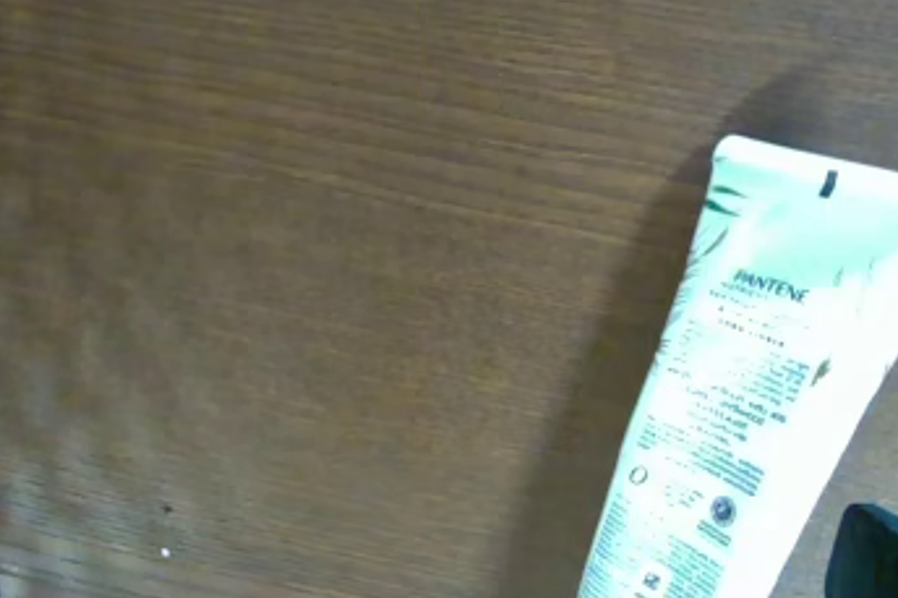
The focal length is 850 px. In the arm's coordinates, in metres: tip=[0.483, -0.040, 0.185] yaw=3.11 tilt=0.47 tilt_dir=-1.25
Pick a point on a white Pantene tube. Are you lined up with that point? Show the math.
White Pantene tube: at (828, 238)
Spot straight below the gripper: (511, 348)
Gap right in the image ≈ 0.088 m
Gap up in the image ≈ 0.038 m
Image right, in the arm's axes = (cos(yaw), sin(yaw)) = (cos(3.11), sin(3.11)) = (-1.000, 0.032)
Image up, in the arm's axes = (-sin(yaw), cos(yaw)) = (-0.032, -1.000)
Move = gap right × image right + gap up × image up = 0.088 × (-1.000, 0.032) + 0.038 × (-0.032, -1.000) = (-0.089, -0.035) m
Goal = tip + move = (0.483, -0.040) + (-0.089, -0.035) = (0.394, -0.075) m
Distance to move = √((-0.089)² + (-0.035)²) = 0.096 m
Lined up (within 0.02 m)? 0.096 ≥ 0.02, so no
